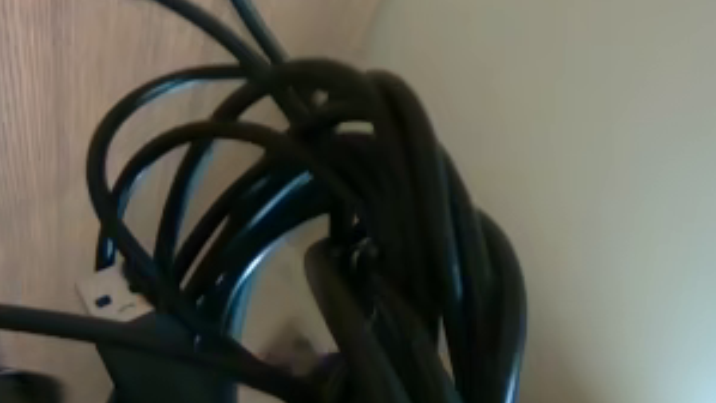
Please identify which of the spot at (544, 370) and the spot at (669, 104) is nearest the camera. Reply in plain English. Pretty sure it's the spot at (669, 104).
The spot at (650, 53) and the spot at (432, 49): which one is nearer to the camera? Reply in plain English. The spot at (650, 53) is closer.
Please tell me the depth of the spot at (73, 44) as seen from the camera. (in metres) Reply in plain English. About 0.361 m from the camera.
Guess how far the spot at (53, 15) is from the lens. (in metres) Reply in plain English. I'd estimate 0.336 m.
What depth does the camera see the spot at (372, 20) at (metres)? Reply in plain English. Close to 0.709 m.
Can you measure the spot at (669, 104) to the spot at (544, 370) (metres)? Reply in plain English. approx 0.450 m
